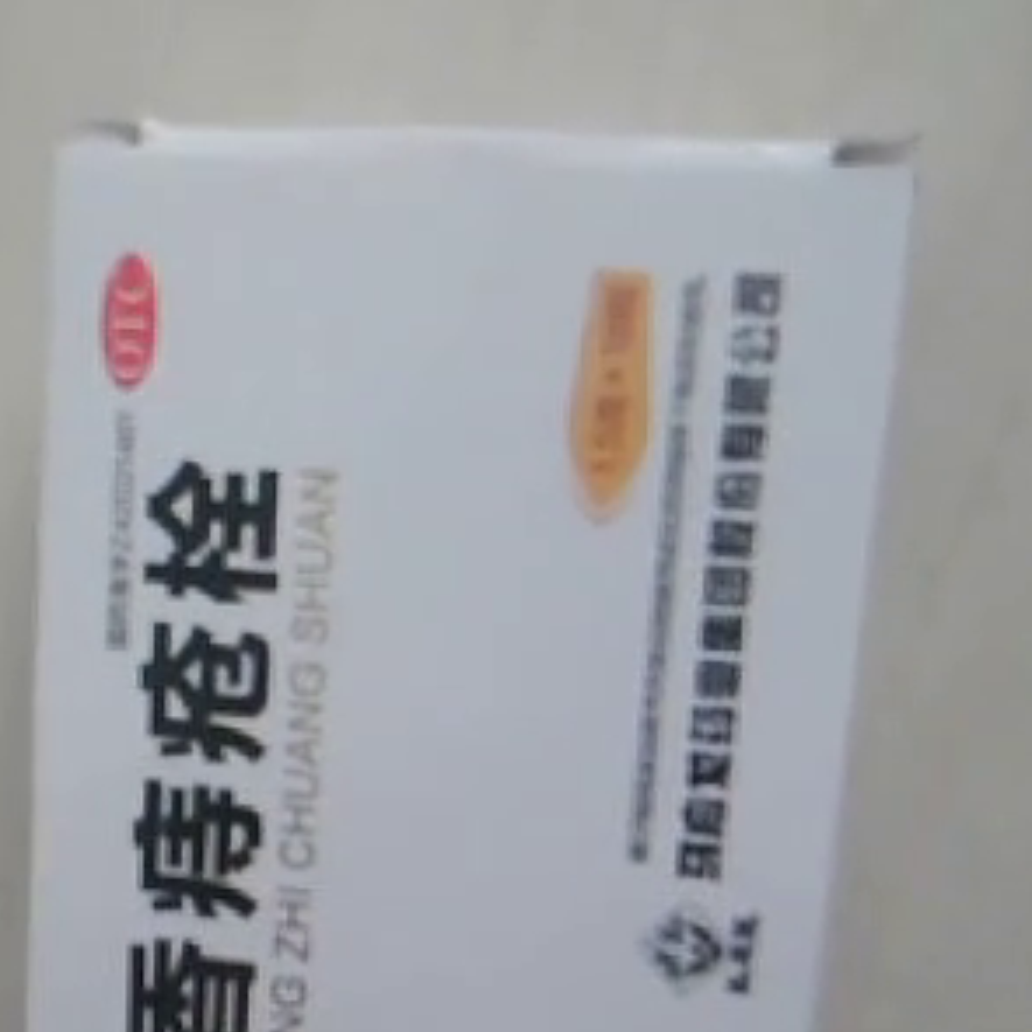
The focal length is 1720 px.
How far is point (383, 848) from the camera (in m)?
0.124
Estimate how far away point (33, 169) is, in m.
0.154
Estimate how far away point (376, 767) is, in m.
0.123
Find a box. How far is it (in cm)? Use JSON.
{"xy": [463, 449], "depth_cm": 11.9}
